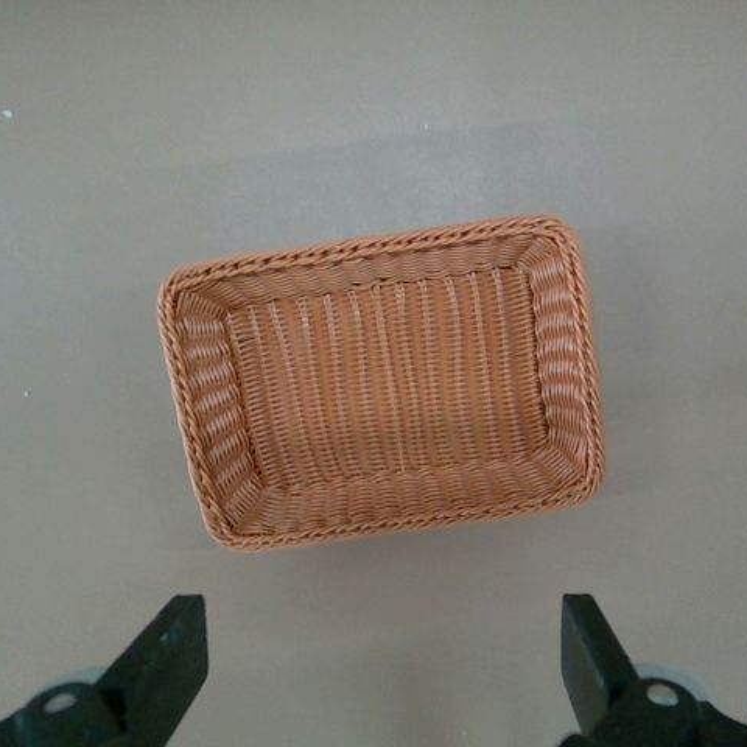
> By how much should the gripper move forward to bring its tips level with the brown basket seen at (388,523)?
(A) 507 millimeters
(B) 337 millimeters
B
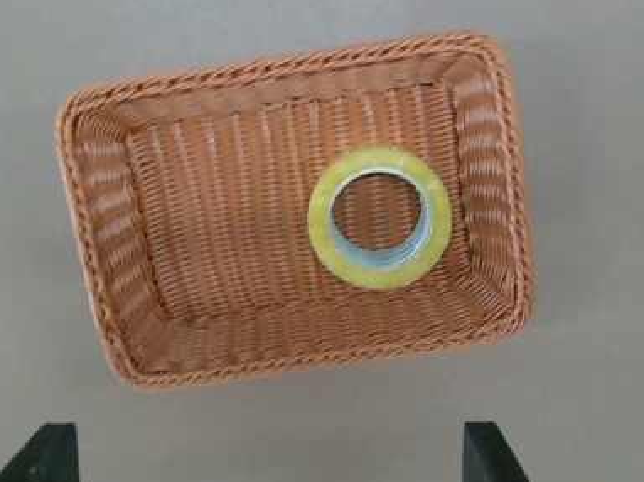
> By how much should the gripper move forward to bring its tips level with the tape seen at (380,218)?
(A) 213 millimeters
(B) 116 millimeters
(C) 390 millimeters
C
